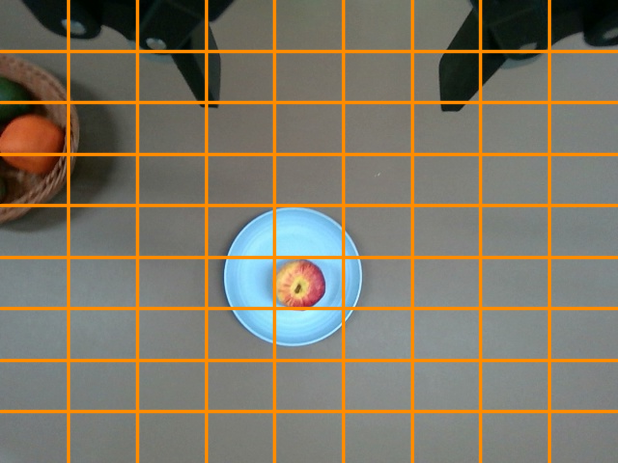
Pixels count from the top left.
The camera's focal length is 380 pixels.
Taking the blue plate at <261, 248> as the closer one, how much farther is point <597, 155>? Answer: Approximately 0.092 m
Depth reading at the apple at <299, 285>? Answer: Approximately 0.501 m
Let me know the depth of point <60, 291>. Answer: Approximately 0.529 m
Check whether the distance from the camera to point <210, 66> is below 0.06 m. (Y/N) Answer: N
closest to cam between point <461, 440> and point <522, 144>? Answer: Point <461, 440>
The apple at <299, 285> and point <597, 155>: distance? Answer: Approximately 0.576 m
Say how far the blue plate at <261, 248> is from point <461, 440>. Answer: Approximately 0.407 m
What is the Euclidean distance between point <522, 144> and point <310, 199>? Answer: Approximately 0.384 m
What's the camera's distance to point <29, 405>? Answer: Approximately 0.500 m
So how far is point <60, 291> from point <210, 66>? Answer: Approximately 0.526 m
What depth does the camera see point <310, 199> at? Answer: Approximately 0.588 m
